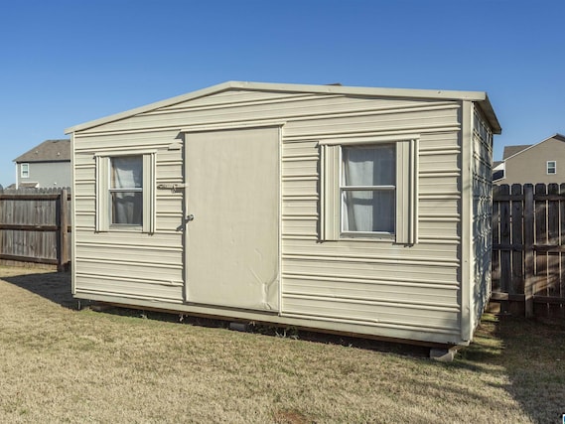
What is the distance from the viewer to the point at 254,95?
6188 millimetres

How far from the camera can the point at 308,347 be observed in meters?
5.61

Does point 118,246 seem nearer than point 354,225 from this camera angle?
No

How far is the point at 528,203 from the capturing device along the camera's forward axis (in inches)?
279

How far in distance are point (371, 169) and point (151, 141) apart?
3.12 m

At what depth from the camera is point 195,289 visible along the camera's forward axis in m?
6.50

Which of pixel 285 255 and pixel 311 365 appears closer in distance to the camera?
pixel 311 365

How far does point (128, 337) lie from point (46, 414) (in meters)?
2.34

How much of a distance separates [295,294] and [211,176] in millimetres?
1855

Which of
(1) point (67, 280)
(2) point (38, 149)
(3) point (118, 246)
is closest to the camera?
(3) point (118, 246)

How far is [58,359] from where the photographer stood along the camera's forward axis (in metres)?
5.04

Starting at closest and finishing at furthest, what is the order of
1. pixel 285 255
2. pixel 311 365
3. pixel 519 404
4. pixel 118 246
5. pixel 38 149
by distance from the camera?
pixel 519 404
pixel 311 365
pixel 285 255
pixel 118 246
pixel 38 149

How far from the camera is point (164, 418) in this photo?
360 centimetres

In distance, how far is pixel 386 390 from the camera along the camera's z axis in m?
4.21

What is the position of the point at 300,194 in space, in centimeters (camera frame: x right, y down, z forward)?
(21, -21, 590)

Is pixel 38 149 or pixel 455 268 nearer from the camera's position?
pixel 455 268

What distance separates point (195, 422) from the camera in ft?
11.6

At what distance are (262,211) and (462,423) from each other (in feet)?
10.9

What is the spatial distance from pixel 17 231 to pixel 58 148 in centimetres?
2934

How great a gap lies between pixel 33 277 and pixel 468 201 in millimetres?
9457

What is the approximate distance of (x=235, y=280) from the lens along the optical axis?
20.4 feet

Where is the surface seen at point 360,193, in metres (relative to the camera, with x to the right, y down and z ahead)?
(0.88, -0.21, 5.66)

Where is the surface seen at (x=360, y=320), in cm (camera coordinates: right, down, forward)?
(87, 120, 555)
